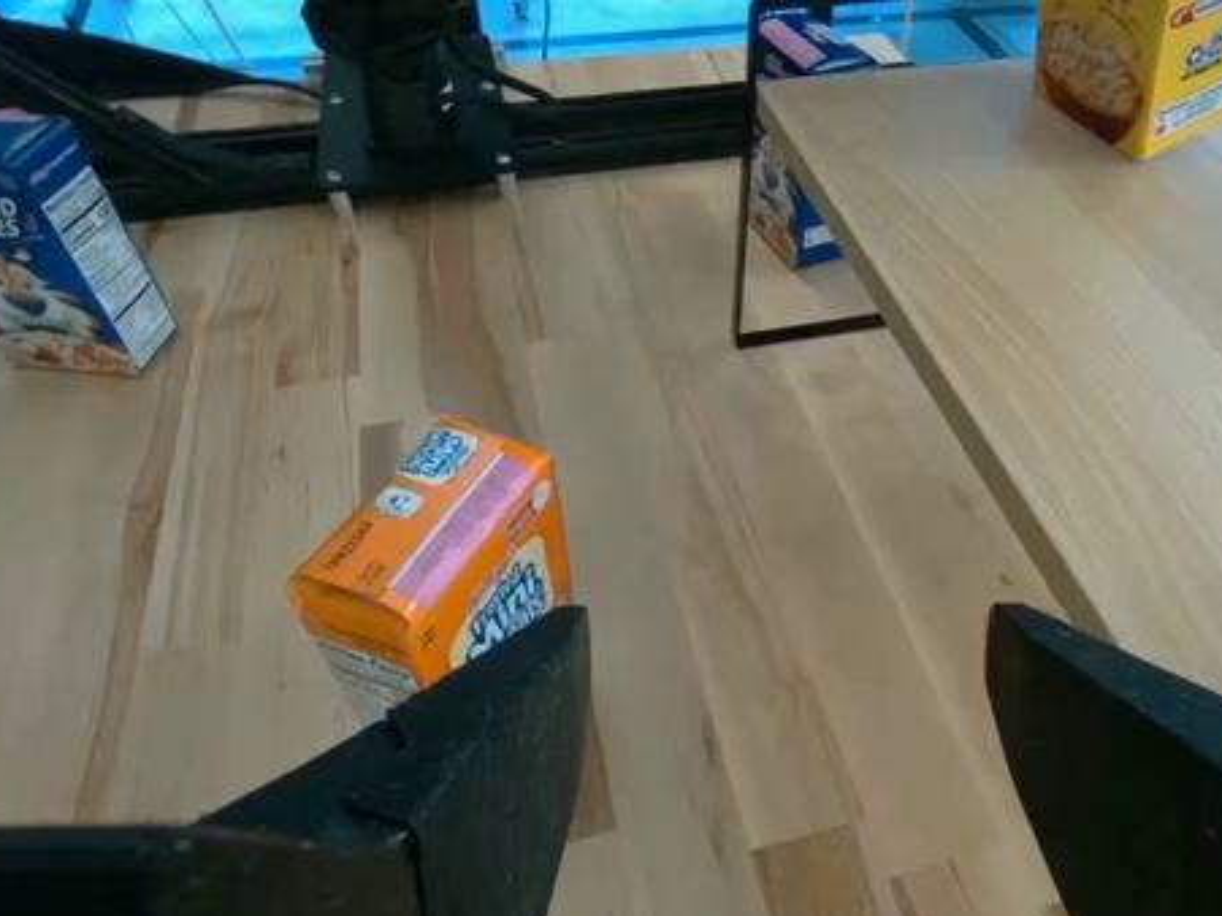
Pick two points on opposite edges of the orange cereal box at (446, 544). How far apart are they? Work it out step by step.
True size ≈ 8.1 cm
Endpoints: (308, 630), (553, 480)
Apparent size = √((553 - 308)² + (630 - 480)²) = 287 px
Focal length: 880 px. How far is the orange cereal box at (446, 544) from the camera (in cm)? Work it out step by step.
Depth = focal length × true size / apparent size = 880 × 8.1 / 287 = 24.8 cm
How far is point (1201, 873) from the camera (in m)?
0.066
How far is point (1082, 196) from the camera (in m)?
0.330
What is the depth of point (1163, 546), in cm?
22.1
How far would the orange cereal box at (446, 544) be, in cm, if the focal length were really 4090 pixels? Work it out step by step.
Depth = focal length × true size / apparent size = 4090 × 8.1 / 287 = 115.4 cm
